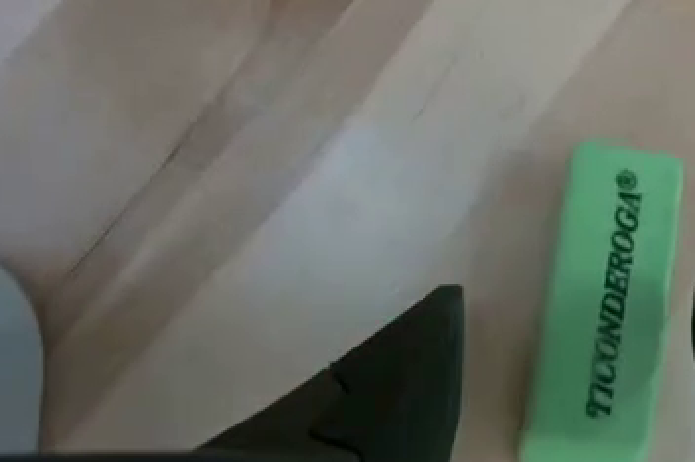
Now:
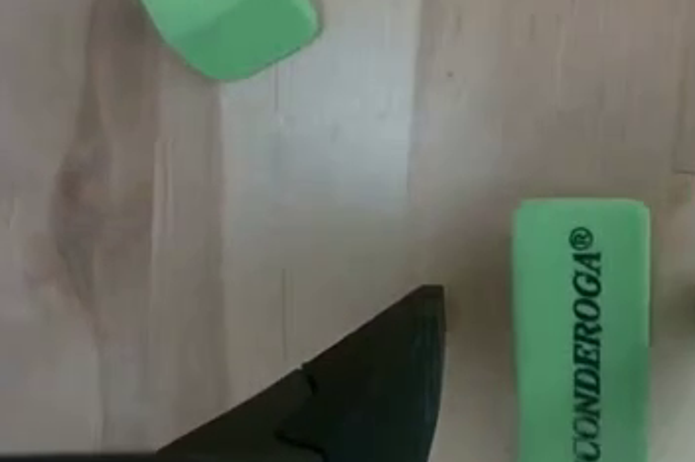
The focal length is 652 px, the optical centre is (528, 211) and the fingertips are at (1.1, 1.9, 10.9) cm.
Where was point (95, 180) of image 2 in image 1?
out of view
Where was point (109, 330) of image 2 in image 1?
[279, 31]
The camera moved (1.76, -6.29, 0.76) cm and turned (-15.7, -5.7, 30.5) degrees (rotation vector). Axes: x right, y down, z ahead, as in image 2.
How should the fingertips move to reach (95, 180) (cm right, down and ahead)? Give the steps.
Same point in image 1: out of view, so can't triangulate
Estimated depth ≈ 11.3 cm
Right of the camera = (x − centre x) × depth / focal length = (95 − 528) × 11.3 / 652 = -7.5 cm
Down from the camera = (y − centre y) × depth / focal length = (180 − 211) × 11.3 / 652 = -0.5 cm
From the fingertips = (right, down, depth) − fingertips = (-7.5, -0.5, 11.3) − (1.1, 1.9, 10.9) = (-8.6, -2.4, 0.4) cm
Between the fingers? no
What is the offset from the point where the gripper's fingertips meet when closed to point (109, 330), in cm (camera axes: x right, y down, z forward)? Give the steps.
Same point in image 1: (279, 31)
Lens distortion: small
Without the rotation = (279, 31) rotated by (15.7, 5.7, -30.5) degrees = (224, -10)
Disparity in y = -10 − 330 = -340 px
Pixels from centre = -10 − 211 = -221 px
Depth = (focal length × move down − pixels from centre × move ahead) / disparity = (652 × (-6.29) − (-221) × 0.76) / (-340) = (-4101.08 − (-167.96)) / (-340) = -3933.12 / (-340) = 11.6 cm
Right of the camera = (x − centre x) × depth / focal length = (109 − 528) × 11.6 / 652 = -7.5 cm
Down from the camera = (y − centre y) × depth / focal length = (330 − 211) × 11.6 / 652 = 2.1 cm
From the fingertips = (right, down, depth) − fingertips = (-7.5, 2.1, 11.6) − (1.1, 1.9, 10.9) = (-8.6, 0.2, 0.7) cm
Between the fingers? no
